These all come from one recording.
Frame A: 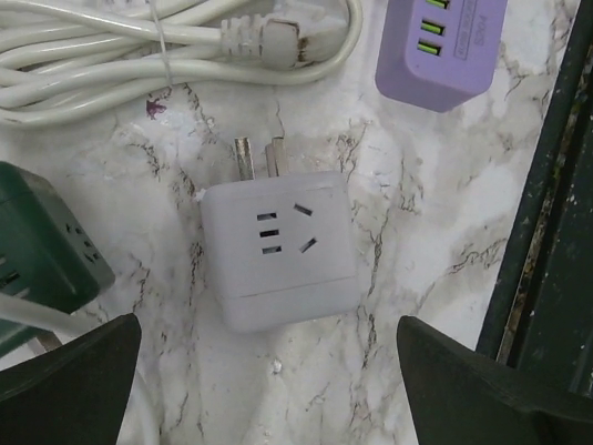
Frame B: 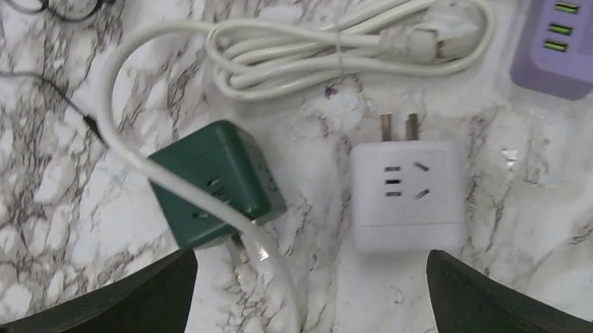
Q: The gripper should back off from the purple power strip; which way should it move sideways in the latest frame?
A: Left.
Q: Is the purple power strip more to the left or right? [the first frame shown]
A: Right.
